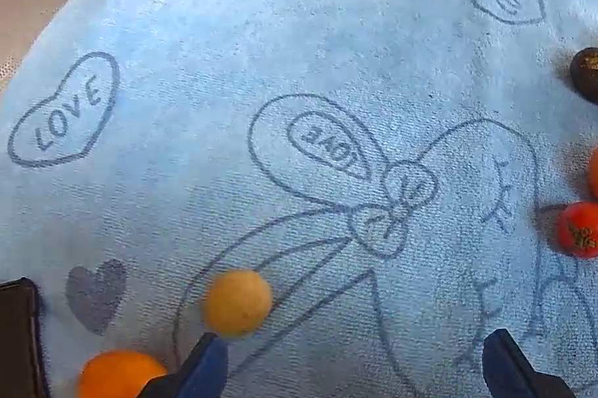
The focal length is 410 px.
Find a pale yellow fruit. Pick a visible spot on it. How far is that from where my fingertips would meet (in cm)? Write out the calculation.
Where the fingertips would meet: pixel (353, 334), depth ≈ 13.1 cm
Pale yellow fruit: pixel (237, 303), depth ≈ 14.9 cm
Ahead = object depth - fingertip depth = 14.9 - 13.1 = 1.8 cm
Right of the fingertips ≈ -4.4 cm
Down from the fingertips ≈ -0.7 cm
Distance = √(ahead² + right² + down²) = √(1.8² + (-4.4)² + (-0.7)²) = 4.8 cm
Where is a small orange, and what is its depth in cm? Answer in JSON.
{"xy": [114, 381], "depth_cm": 12.8}
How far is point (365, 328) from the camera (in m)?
0.160
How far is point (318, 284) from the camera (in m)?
0.167
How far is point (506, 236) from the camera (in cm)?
17.4
